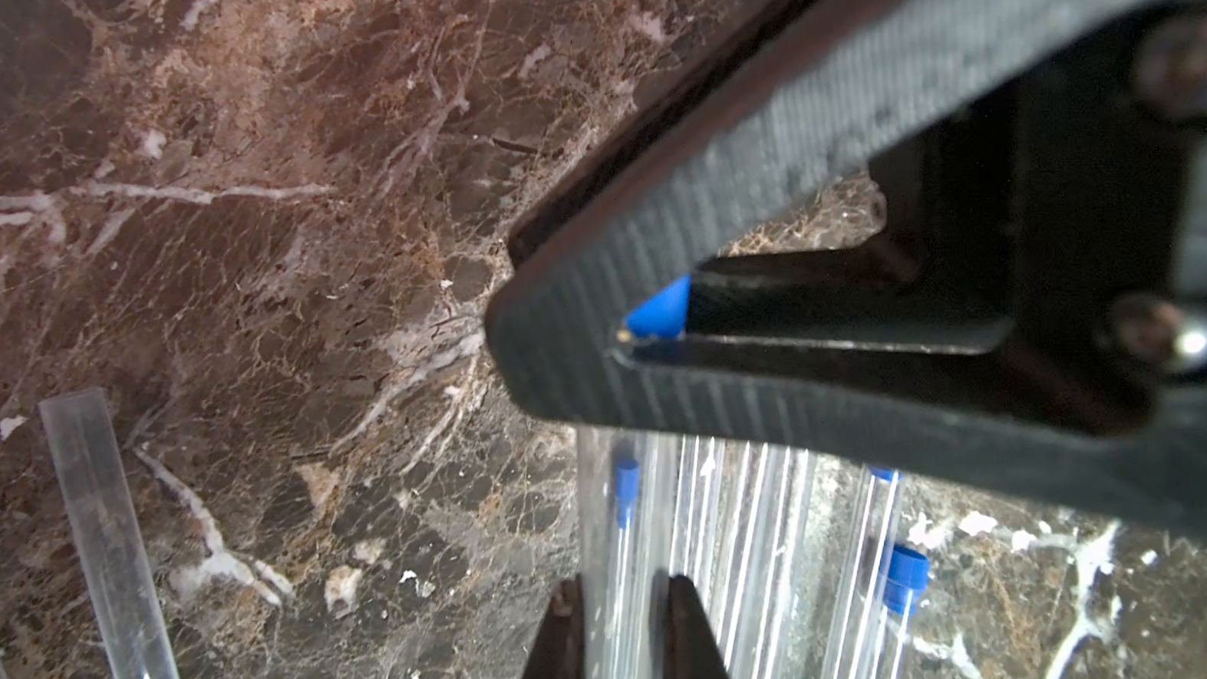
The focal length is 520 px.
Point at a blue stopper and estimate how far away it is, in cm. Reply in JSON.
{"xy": [909, 567], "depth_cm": 18.8}
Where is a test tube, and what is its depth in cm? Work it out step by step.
Position in the image: (75, 416)
Edges: (91, 600), (153, 584)
Apparent size = √((153 − 91)² + (600 − 584)²) = 64 px
Actual size ≈ 2.1 cm
Depth = focal length × actual size ÷ apparent size = 520 × 2.1 ÷ 64 = 17.1 cm
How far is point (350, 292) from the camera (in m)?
0.187
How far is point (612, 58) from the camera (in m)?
0.199
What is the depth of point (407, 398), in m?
0.187
